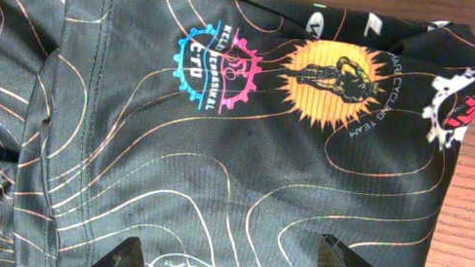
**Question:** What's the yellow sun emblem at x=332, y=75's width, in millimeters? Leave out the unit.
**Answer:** 38

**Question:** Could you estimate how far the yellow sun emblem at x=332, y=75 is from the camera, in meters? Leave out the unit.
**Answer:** 0.132

